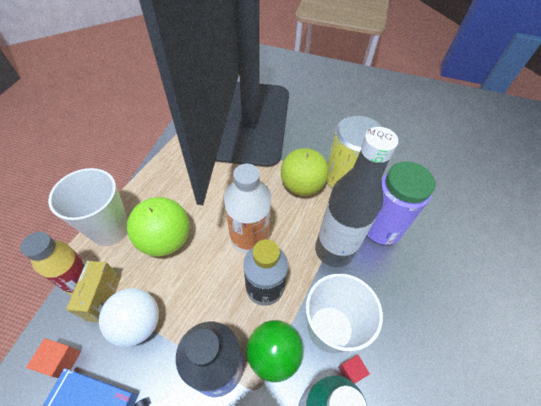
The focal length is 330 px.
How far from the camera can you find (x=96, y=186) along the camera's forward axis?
0.47 m

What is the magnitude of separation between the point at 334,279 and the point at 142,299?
0.23m

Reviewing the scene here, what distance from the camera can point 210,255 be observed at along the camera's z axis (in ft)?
1.60

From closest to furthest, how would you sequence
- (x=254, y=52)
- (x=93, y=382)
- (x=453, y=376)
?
(x=93, y=382), (x=453, y=376), (x=254, y=52)

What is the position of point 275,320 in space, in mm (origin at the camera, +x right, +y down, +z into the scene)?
(5, 138, 390)

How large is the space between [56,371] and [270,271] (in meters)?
0.27

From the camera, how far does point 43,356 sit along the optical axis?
37.8 centimetres

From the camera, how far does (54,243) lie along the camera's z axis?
1.245ft

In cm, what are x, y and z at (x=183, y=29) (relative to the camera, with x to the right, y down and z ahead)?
(-6.9, -13.8, 26.4)

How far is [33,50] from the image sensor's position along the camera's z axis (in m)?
2.17

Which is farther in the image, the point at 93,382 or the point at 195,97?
the point at 93,382

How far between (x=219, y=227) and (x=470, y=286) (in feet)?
1.23

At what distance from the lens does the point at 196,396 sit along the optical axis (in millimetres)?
389

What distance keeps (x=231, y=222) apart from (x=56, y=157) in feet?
5.34

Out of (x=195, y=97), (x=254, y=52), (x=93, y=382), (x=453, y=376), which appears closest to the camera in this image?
(x=195, y=97)

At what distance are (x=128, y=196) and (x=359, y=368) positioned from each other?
0.42m

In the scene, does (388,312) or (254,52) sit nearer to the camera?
(388,312)

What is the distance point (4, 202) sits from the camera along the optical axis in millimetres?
1514

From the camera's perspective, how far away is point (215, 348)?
0.978 ft

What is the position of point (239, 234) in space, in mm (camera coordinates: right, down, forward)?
(-41, 42, 445)

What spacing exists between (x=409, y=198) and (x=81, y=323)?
0.45 meters

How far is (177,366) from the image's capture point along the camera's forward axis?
1.055ft
